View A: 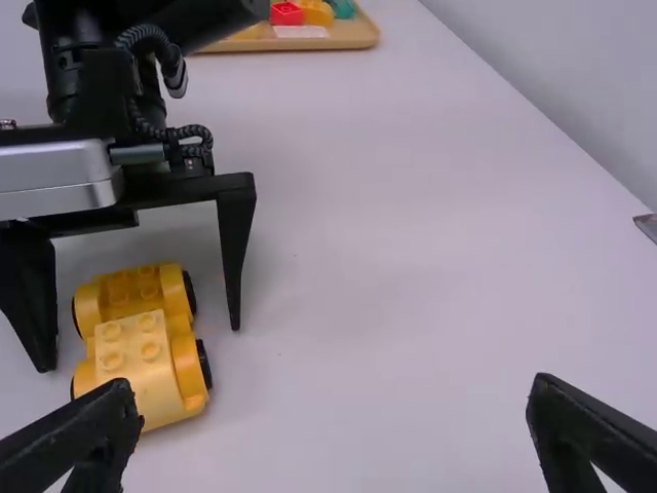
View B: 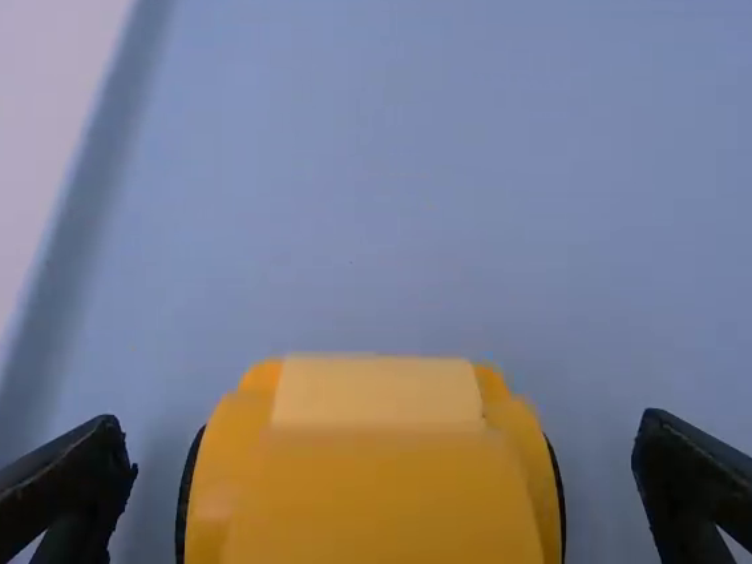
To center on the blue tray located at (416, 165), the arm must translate right.
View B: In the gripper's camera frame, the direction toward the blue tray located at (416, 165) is up.
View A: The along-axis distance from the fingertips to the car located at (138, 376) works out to 7 cm.
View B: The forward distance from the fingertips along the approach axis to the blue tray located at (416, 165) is 8 cm.
